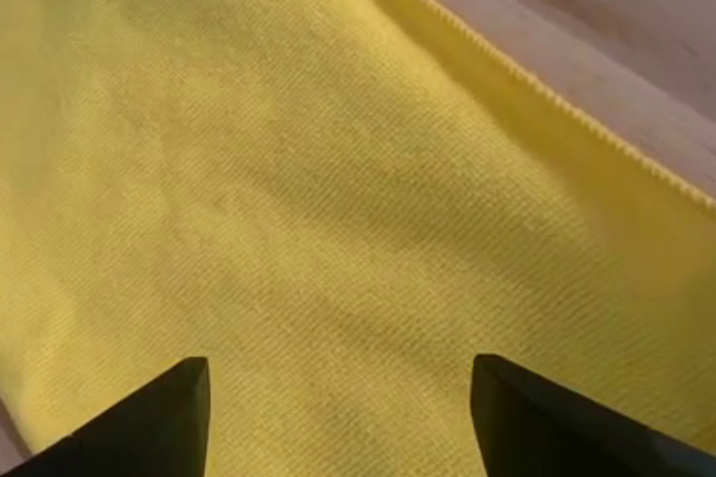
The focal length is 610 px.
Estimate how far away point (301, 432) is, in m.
0.18
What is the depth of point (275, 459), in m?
0.18
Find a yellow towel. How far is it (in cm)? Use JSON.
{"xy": [222, 162], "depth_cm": 21.0}
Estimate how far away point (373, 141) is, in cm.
19.3
